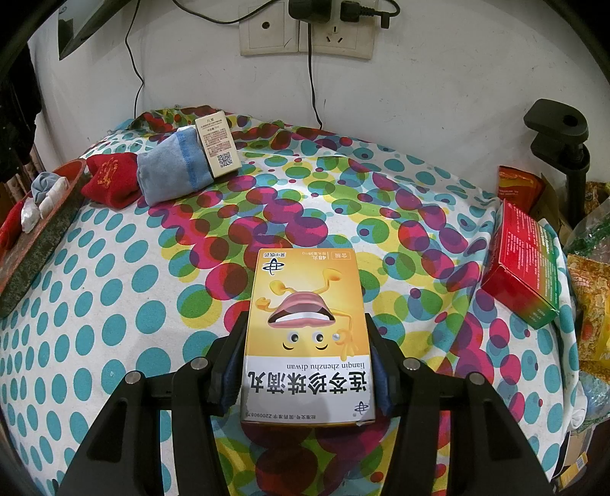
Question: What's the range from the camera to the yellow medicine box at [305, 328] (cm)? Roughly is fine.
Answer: The z-distance from the camera to the yellow medicine box at [305, 328] is 9 cm.

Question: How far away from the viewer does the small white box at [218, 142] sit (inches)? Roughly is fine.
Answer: The estimated depth of the small white box at [218, 142] from the camera is 7 in.

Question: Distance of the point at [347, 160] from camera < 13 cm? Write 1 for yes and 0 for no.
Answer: 0

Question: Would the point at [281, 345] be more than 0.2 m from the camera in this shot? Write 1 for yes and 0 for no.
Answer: 0

